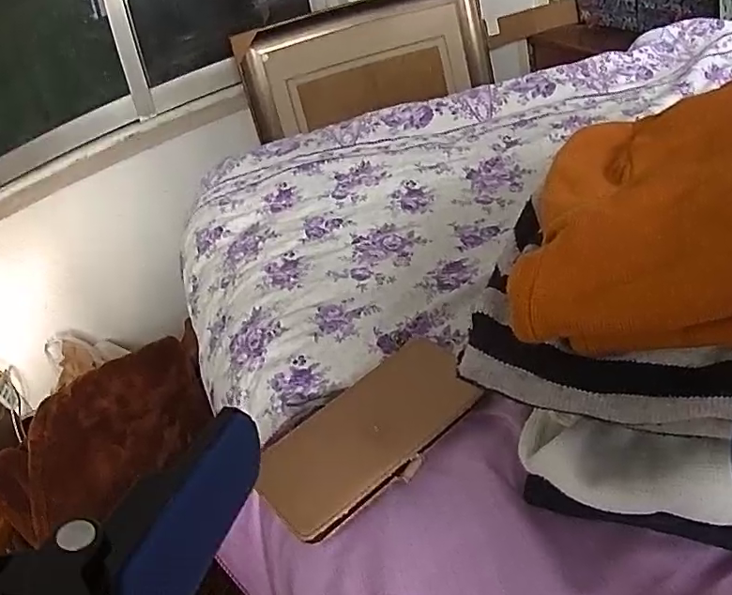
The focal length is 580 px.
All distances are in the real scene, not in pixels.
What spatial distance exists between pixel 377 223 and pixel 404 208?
3.7cm

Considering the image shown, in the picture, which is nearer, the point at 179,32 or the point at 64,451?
the point at 64,451

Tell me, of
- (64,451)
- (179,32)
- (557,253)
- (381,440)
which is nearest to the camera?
(557,253)

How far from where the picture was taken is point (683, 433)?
205mm

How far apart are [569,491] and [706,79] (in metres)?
0.750

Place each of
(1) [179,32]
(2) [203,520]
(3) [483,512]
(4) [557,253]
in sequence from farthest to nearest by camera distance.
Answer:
(1) [179,32] → (3) [483,512] → (4) [557,253] → (2) [203,520]

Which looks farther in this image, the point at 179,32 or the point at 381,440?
the point at 179,32

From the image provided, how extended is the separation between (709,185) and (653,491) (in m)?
0.136

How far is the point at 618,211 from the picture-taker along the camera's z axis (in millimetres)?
202

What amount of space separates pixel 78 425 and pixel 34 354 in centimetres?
119.7

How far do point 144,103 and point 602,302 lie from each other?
1.478 m

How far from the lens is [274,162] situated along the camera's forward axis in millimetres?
745

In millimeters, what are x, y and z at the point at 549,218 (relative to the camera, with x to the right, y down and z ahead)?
(81, -35, 244)

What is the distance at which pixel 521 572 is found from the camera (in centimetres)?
27.5

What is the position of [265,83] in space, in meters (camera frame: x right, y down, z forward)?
(-0.266, -0.515, 1.345)

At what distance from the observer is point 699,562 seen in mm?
237

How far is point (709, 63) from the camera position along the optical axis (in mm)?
741

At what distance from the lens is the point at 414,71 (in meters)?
1.447

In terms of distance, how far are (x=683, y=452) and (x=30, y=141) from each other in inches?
64.97

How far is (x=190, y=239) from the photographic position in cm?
69.9

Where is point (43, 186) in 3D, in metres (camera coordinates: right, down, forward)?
(-0.883, -0.269, 1.357)

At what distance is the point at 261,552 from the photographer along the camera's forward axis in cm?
36.5

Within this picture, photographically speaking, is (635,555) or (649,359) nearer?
(649,359)
